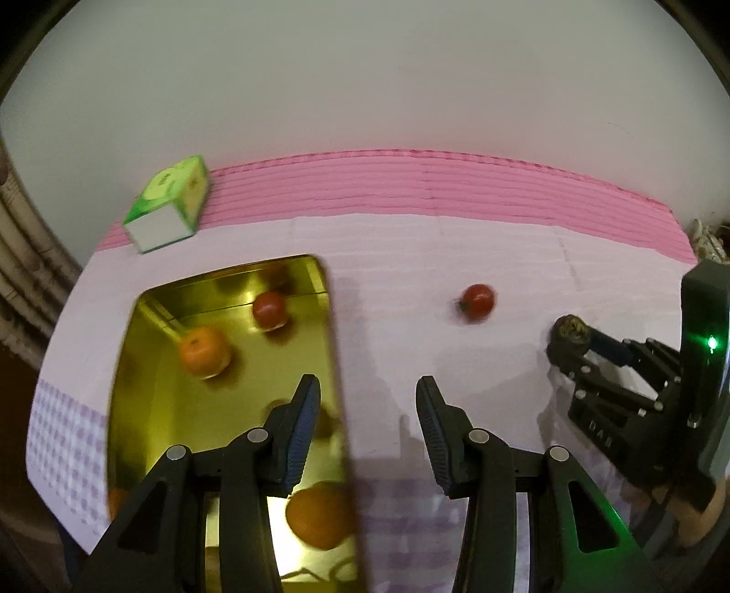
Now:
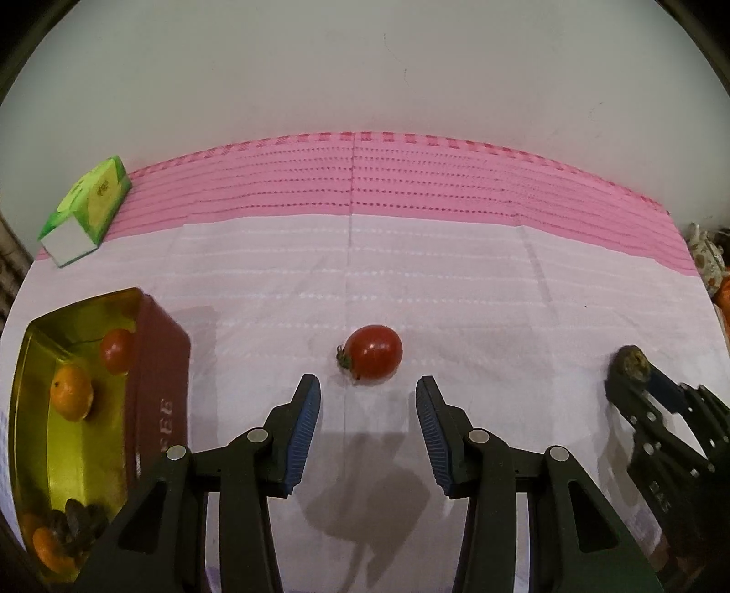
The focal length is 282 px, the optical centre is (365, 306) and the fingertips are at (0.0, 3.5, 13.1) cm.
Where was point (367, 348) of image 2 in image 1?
[477, 296]
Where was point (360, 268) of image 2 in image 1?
[452, 251]
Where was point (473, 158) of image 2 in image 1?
[513, 173]
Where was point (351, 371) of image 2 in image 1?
[465, 313]
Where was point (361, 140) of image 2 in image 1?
[427, 157]
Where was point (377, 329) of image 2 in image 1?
[478, 285]
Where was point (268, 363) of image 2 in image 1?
[405, 313]
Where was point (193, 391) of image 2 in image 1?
[348, 336]
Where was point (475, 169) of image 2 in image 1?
[516, 181]
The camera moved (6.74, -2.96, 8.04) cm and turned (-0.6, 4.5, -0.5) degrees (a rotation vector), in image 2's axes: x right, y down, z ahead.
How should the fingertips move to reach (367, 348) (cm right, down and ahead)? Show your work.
In image 1: (477, 296)
Lens distortion: too large to triangulate
Estimated depth ≈ 13.0 cm
Right of the camera = (x - centre x) · depth / focal length = (367 - 365) · 13.0 / 282 = 0.1 cm
Down from the camera = (y - centre y) · depth / focal length = (348 - 306) · 13.0 / 282 = 1.9 cm
From the fingertips = (right, down, depth) - fingertips = (0.1, 1.9, 13.0) - (0.0, 3.5, 13.1) = (0.1, -1.6, -0.1) cm
Would the fingertips close on that exact spot? maybe
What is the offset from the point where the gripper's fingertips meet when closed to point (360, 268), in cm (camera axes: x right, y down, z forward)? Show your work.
In image 1: (452, 251)
Lens distortion: too large to triangulate
Estimated depth ≈ 17.9 cm
Right of the camera = (x - centre x) · depth / focal length = (360 - 365) · 17.9 / 282 = -0.3 cm
Down from the camera = (y - centre y) · depth / focal length = (268 - 306) · 17.9 / 282 = -2.4 cm
From the fingertips = (right, down, depth) - fingertips = (-0.3, -2.4, 17.9) - (0.0, 3.5, 13.1) = (-0.3, -5.9, 4.8) cm
Would the fingertips close on that exact spot? no
